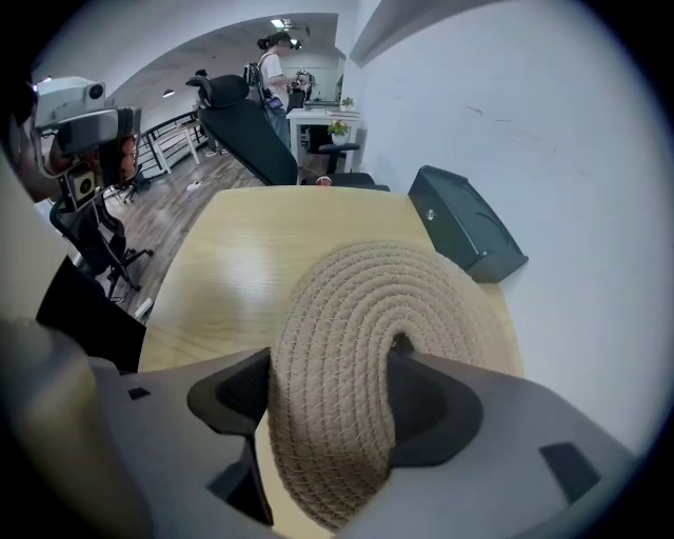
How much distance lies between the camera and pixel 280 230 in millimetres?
256

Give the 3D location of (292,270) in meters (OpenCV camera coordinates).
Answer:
(-0.061, -0.002, 0.218)

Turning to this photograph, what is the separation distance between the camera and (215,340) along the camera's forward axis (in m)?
0.158

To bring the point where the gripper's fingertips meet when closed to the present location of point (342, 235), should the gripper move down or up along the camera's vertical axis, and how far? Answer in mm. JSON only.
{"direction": "up", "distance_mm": 112}

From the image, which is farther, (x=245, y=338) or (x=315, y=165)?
(x=315, y=165)

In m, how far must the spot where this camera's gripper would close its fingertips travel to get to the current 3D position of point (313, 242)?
0.173

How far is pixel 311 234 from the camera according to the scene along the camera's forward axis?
25.5cm

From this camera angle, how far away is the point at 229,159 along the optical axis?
193.8cm

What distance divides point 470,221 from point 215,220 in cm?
45.6

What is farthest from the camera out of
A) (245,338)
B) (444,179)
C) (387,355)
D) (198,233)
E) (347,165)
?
(347,165)

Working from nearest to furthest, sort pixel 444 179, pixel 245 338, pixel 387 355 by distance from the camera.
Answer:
pixel 387 355 < pixel 245 338 < pixel 444 179

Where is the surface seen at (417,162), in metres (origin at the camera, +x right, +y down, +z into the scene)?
(0.297, -0.397, 0.484)

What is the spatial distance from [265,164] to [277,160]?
12.1 cm

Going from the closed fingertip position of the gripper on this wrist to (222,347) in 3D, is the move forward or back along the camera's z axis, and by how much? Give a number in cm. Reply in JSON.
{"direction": "forward", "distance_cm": 4.9}

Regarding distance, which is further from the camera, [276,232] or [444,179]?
[444,179]

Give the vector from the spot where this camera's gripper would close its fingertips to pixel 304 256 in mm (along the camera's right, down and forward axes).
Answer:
(-39, -75, 125)

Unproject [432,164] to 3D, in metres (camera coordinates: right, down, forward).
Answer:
(0.305, -0.339, 0.410)

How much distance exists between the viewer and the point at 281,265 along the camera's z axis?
22.0 centimetres

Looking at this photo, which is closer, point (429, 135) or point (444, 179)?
point (444, 179)

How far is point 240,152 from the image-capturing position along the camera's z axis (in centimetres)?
39.7

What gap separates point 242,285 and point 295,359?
163mm

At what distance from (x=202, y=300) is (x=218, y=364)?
180mm

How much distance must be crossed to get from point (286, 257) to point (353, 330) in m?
0.172

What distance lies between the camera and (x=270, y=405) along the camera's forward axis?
0.068m

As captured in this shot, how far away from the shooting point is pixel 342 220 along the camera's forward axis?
0.914ft

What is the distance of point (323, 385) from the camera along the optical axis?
0.237 feet

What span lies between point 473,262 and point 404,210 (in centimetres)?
18.3
